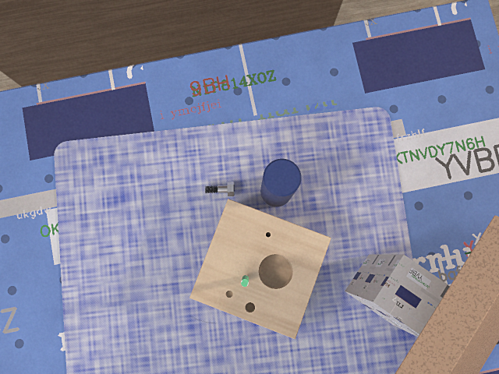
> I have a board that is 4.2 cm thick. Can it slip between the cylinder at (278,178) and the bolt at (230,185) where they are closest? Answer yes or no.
no
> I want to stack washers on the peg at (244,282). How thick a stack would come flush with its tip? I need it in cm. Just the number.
6.7
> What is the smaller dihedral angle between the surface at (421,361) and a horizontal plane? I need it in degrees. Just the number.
30
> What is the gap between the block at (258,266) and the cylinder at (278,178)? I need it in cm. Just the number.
1.3
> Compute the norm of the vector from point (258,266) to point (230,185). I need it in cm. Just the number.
9.2
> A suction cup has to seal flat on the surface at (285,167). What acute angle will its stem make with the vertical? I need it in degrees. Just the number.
0
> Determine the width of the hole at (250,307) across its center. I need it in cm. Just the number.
0.8
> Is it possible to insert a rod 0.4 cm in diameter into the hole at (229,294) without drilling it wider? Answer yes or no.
yes
